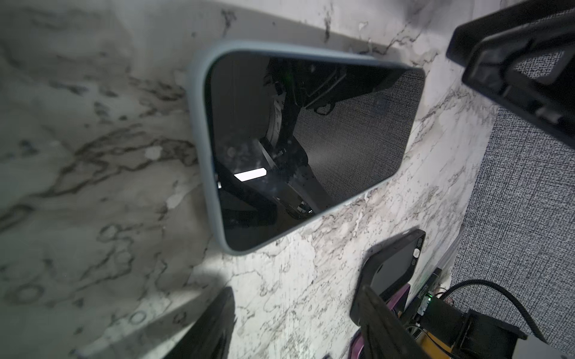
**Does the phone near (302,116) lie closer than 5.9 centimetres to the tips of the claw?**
no

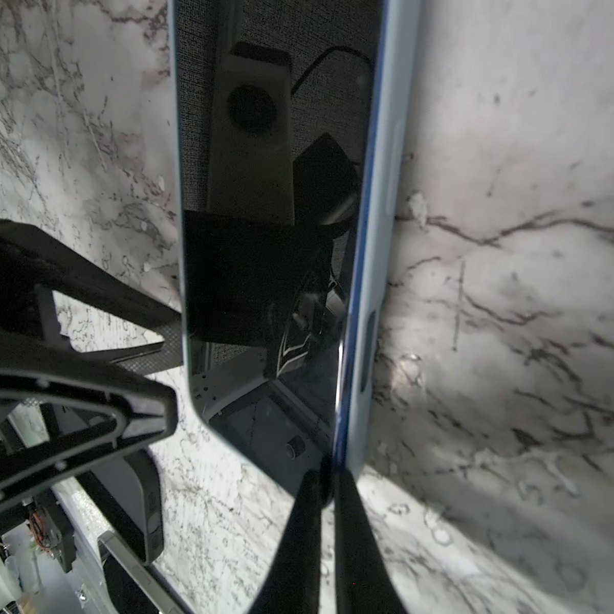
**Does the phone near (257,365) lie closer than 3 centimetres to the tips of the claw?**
no

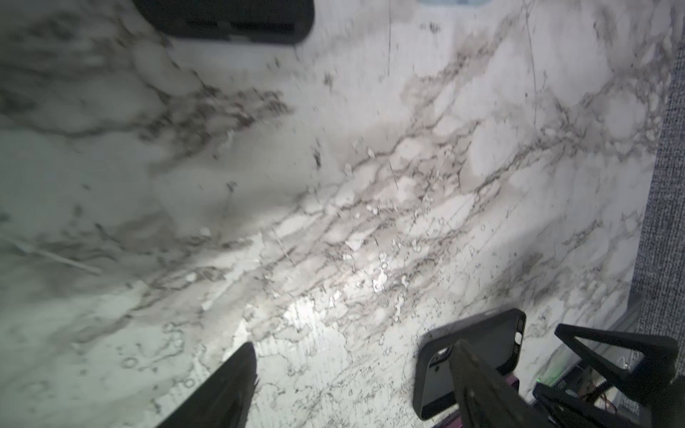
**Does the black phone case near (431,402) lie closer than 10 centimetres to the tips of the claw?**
no

